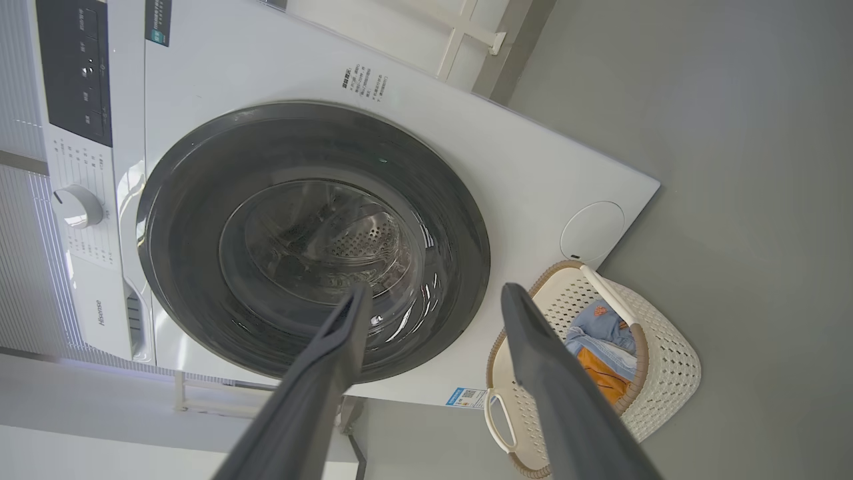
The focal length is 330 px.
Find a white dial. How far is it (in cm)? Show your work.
Pixel: (76, 207)
Edge pixels: (70, 186), (84, 228)
Apparent span = √((84 − 70)² + (228 − 186)²) = 44 px
Actual span ≈ 5.2 cm
Depth = focal length × actual span / apparent span = 330 × 5.2 / 44 = 39.0 cm
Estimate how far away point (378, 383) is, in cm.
61.6
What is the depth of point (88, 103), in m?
0.334
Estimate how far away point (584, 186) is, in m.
0.462
